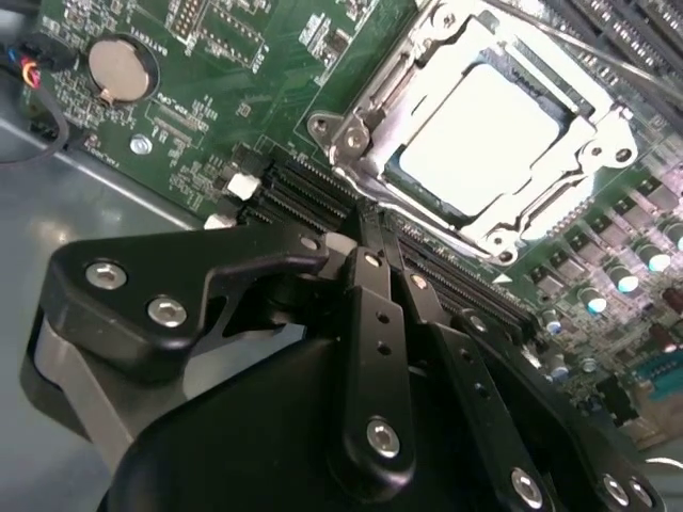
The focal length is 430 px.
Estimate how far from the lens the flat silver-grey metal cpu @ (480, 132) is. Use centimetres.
14 centimetres
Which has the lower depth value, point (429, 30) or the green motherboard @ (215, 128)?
point (429, 30)
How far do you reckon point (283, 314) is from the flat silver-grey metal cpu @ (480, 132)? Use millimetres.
90 millimetres
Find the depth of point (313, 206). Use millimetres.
169 millimetres
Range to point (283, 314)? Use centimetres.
11 centimetres
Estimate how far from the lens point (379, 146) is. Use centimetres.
15 centimetres
